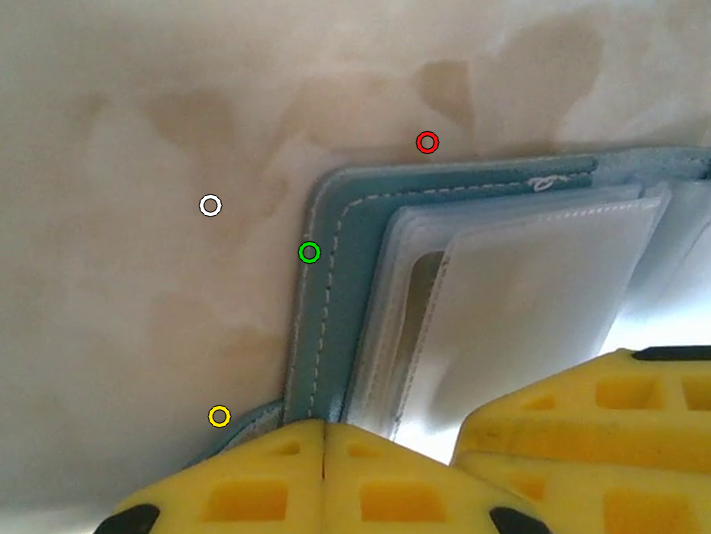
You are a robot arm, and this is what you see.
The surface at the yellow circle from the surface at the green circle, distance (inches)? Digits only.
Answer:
1.2
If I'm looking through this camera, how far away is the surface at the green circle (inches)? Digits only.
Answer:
3.0
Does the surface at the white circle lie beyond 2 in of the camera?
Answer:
Yes
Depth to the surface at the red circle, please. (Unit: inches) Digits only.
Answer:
3.1
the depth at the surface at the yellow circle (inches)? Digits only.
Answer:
3.3
